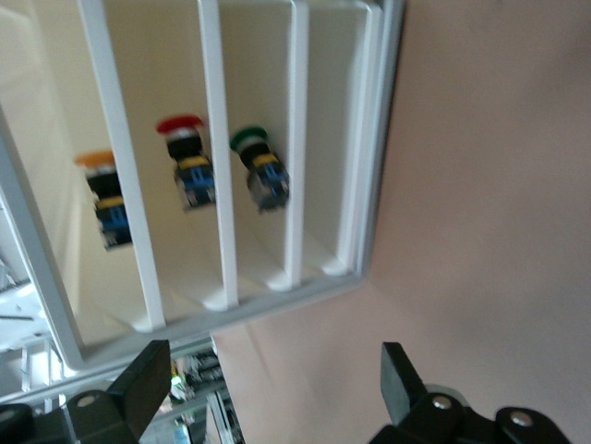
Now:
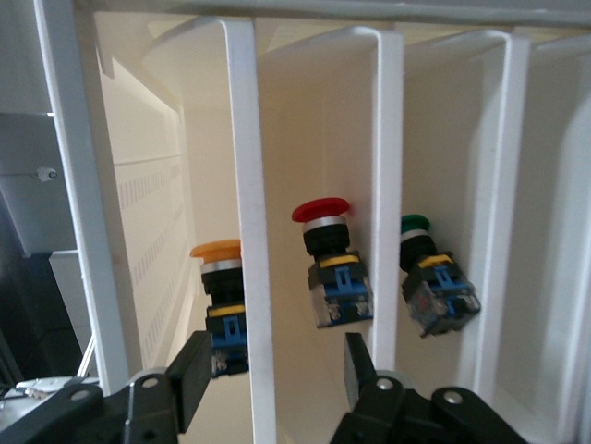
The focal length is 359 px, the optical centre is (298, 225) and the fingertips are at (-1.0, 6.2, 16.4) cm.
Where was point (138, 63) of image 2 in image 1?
out of view
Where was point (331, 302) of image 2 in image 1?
[190, 193]
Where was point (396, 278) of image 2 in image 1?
[229, 177]
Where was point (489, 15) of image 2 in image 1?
out of view
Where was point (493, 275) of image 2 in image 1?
[296, 167]
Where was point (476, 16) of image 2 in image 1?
out of view
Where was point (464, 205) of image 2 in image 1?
[283, 120]
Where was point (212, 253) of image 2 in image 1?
[92, 161]
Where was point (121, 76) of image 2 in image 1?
out of view
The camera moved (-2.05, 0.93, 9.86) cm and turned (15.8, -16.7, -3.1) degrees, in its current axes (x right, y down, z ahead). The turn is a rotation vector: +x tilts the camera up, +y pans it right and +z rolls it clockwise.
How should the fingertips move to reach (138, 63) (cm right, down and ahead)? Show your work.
In image 1: out of view, so can't triangulate
Estimated depth ≈ 19.9 cm
Right of the camera ≈ -9.0 cm
Down from the camera ≈ -9.1 cm
Offset = (right, down, depth) - fingertips = (-9.0, -9.1, 19.9) - (-1.0, 6.2, 16.4) = (-8.0, -15.3, 3.5) cm
Between the fingers? no
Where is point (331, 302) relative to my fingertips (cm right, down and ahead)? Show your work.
In image 1: (190, 193)
Lens distortion: small
With the camera's turn undone = (190, 193) rotated by (-15.8, 16.7, 3.1) degrees = (297, 290)
Shift in x = 297 - 331 = -34 px
Pixels from centre = 297 - 298 = -1 px
Depth = (focal length · move right - pixels from centre · move ahead) / shift = (359 · (-2.05) - (-1) · 9.86) / (-34) = (-735.95 - (-9.86)) / (-34) = -726.09 / (-34) = 21.4 cm
Right of the camera = (x - centre x) · depth / focal length = (331 - 298) · 21.4 / 359 = 2.0 cm
Down from the camera = (y - centre y) · depth / focal length = (302 - 225) · 21.4 / 359 = 4.6 cm
Offset = (right, down, depth) - fingertips = (2.0, 4.6, 21.4) - (-1.0, 6.2, 16.4) = (3.0, -1.6, 5.0) cm
Between the fingers? no
